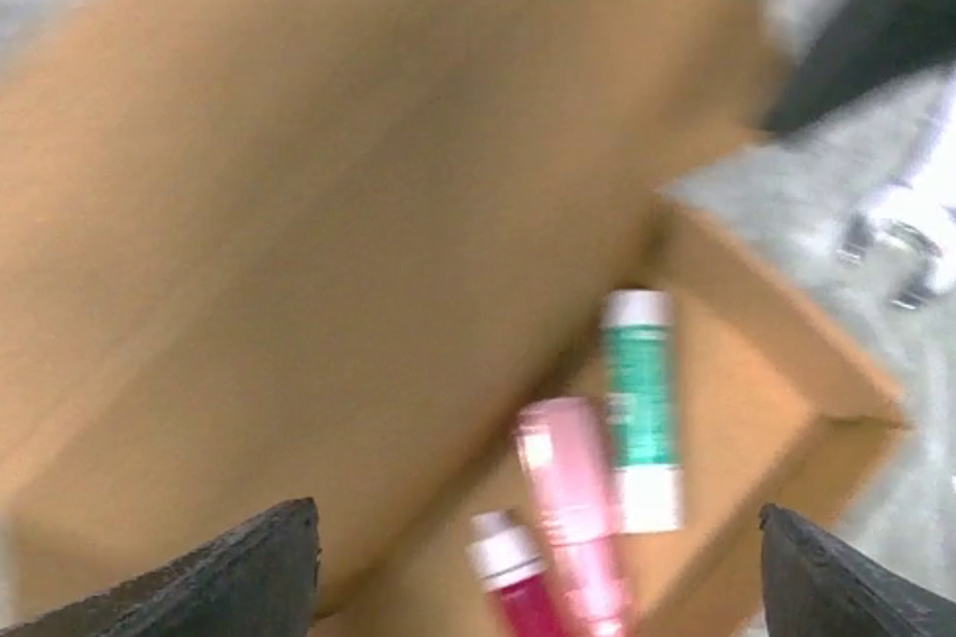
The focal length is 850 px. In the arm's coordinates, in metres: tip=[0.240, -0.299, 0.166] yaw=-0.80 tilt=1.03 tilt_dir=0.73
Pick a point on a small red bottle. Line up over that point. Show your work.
Small red bottle: at (508, 561)
Where the gripper would land: (525, 530)
Error right in the picture ≈ -0.005 m
Error up in the picture ≈ -0.011 m
Picture right, in the arm's axes = (cos(yaw), sin(yaw)) = (cos(-0.80), sin(-0.80)) = (0.697, -0.717)
Picture up, in the arm's axes = (-sin(yaw), cos(yaw)) = (0.717, 0.697)
Move = error right * picture right + error up * picture up = -0.005 * (0.697, -0.717) + (-0.011) * (0.717, 0.697) = (-0.011, -0.004) m
New position = tip + move = (0.240, -0.299) + (-0.011, -0.004) = (0.229, -0.303) m
Length of the move = sqrt((-0.011)^2 + (-0.004)^2) = 0.012 m
Lined up already (within 0.02 m)? 0.012 < 0.02, so yes
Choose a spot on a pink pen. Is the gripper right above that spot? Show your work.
Pink pen: at (559, 429)
Where the gripper would land: (525, 530)
Error right in the picture ≈ 0.012 m
Error up in the picture ≈ 0.033 m
Picture right, in the arm's axes = (cos(yaw), sin(yaw)) = (cos(-0.80), sin(-0.80)) = (0.697, -0.717)
Picture up, in the arm's axes = (-sin(yaw), cos(yaw)) = (0.717, 0.697)
Move = error right * picture right + error up * picture up = 0.012 * (0.697, -0.717) + 0.033 * (0.717, 0.697) = (0.032, 0.014) m
New position = tip + move = (0.240, -0.299) + (0.032, 0.014) = (0.272, -0.285) m
Length of the move = sqrt(0.032^2 + 0.014^2) = 0.035 m
Lined up (within 0.02 m)? 0.035 >= 0.02, so no
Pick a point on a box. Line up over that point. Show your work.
Box: at (333, 325)
Where the gripper would land: (525, 530)
Error right in the picture ≈ -0.048 m
Error up in the picture ≈ 0.048 m
Picture right, in the arm's axes = (cos(yaw), sin(yaw)) = (cos(-0.80), sin(-0.80)) = (0.697, -0.717)
Picture up, in the arm's axes = (-sin(yaw), cos(yaw)) = (0.717, 0.697)
Move = error right * picture right + error up * picture up = -0.048 * (0.697, -0.717) + 0.048 * (0.717, 0.697) = (0.001, 0.068) m
New position = tip + move = (0.240, -0.299) + (0.001, 0.068) = (0.241, -0.231) m
Length of the move = sqrt(0.001^2 + 0.068^2) = 0.068 m
Lined up already (within 0.02 m)? 0.068 >= 0.02, so no
